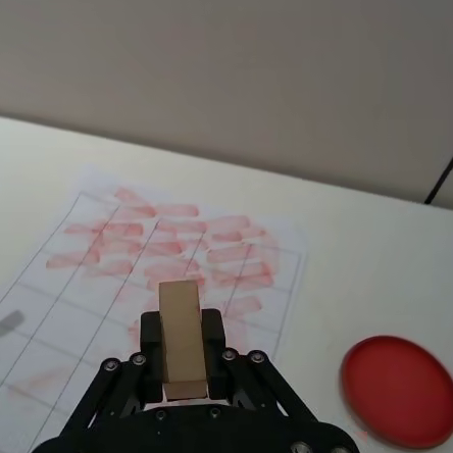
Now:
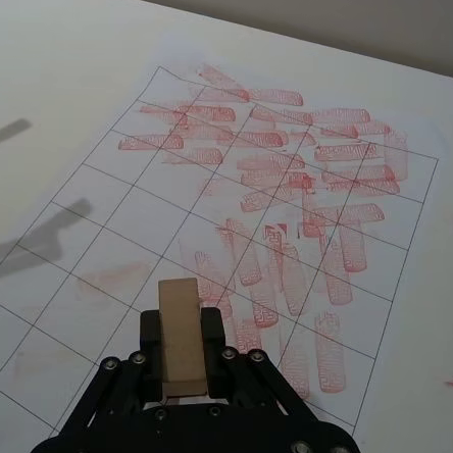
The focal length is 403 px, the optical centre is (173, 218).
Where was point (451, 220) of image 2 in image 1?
[314, 305]
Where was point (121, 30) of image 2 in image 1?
[51, 160]
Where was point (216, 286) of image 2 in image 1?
hidden
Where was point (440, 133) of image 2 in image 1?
[305, 231]
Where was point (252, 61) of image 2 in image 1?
[157, 181]
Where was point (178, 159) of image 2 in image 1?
[95, 272]
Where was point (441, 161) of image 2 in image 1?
[306, 255]
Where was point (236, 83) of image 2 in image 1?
[144, 201]
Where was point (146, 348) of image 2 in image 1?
on the gripper
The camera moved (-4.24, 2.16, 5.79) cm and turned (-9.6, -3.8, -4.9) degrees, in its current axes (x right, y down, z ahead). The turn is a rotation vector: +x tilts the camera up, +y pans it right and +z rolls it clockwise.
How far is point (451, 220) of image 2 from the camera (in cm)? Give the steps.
In image 1: (314, 305)
Lens distortion: small
Corrected for the turn = (314, 305) rotated by (9.6, 3.8, 4.9) degrees = (336, 250)
Parallax in x = 336 − 451 = -115 px
Pixels from centre = 336 − 173 = 163 px
Depth = (focal length × move right − pixels from centre × move ahead) ÷ parallax = (403 × (-4.24) − 163 × 5.79) ÷ (-115) = (-1708.72 − 943.77) ÷ (-115) = -2652.49 ÷ (-115) = 23.1 cm
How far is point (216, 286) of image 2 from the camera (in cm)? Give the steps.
In image 1: hidden, so can't triangulate
Depth ≈ 21.0 cm
